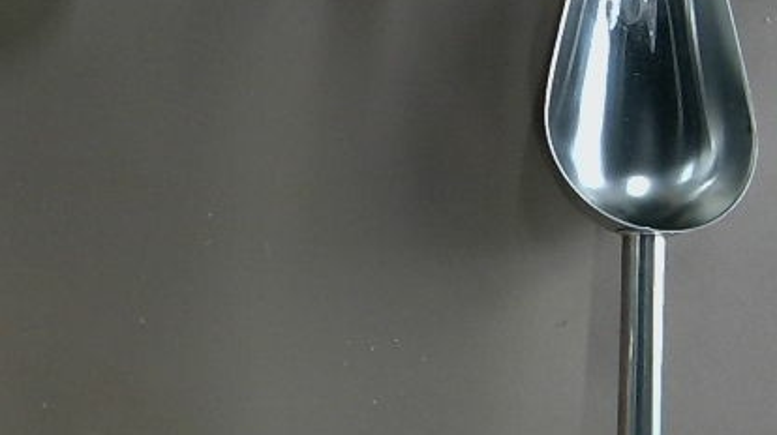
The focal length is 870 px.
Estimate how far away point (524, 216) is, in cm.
41.1
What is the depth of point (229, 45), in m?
0.40
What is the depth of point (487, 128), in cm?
41.2
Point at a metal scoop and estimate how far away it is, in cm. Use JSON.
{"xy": [650, 128], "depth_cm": 40.1}
